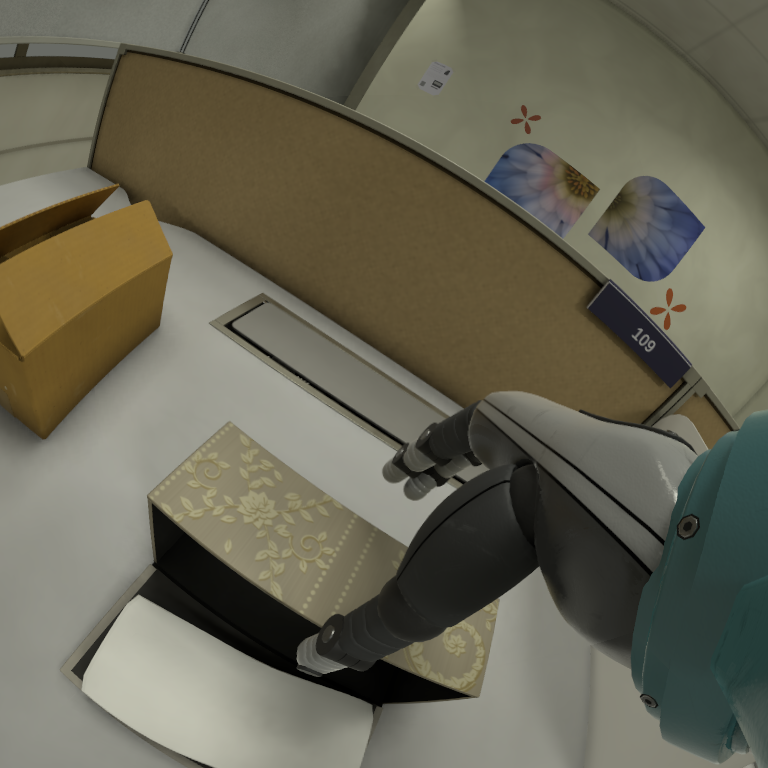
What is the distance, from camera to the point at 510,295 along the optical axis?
0.460 metres

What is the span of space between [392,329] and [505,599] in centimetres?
39.0

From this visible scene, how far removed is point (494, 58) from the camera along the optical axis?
1526 mm

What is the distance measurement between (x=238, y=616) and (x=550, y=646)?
329 mm

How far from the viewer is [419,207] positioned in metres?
0.437

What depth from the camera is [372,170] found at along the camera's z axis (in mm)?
427

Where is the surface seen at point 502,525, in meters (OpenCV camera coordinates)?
(0.026, 0.031, 0.075)

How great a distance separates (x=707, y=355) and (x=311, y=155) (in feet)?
9.599

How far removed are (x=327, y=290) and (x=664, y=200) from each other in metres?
2.368

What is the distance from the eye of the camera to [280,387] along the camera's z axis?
398mm

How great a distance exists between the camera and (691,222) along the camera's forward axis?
161.8cm

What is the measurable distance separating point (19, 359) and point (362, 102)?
8.191 feet

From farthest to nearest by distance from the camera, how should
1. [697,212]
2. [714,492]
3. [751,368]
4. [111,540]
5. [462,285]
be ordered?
1. [751,368]
2. [697,212]
3. [462,285]
4. [111,540]
5. [714,492]

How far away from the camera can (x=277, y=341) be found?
44.5 centimetres

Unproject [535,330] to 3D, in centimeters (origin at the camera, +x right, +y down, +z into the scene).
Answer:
(20.8, -7.3, 47.3)

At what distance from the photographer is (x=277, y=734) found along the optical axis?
0.145 meters

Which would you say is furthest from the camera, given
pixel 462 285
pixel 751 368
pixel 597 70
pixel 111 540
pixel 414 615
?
pixel 751 368

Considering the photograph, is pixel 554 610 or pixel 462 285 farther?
pixel 462 285

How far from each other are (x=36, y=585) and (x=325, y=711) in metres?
0.212

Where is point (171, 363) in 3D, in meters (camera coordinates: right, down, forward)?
(-0.221, -0.021, 0.338)

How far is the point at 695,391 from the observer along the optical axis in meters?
0.422

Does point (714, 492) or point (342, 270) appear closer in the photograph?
point (714, 492)

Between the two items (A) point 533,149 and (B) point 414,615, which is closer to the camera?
(B) point 414,615
